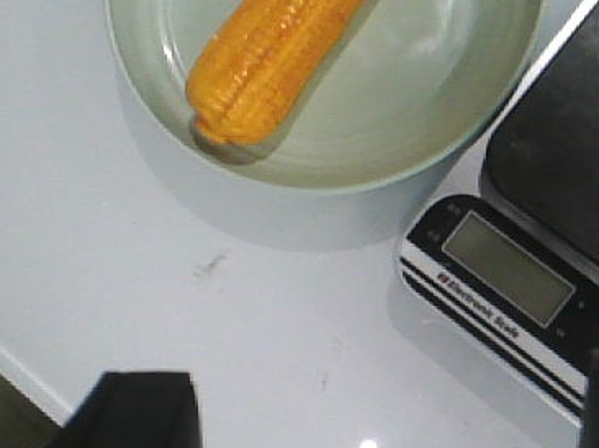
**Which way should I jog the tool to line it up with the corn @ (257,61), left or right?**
left

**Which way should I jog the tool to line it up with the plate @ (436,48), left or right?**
right

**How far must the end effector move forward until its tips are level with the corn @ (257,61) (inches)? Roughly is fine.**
approximately 9in

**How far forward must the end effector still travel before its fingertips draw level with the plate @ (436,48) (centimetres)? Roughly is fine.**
approximately 27cm

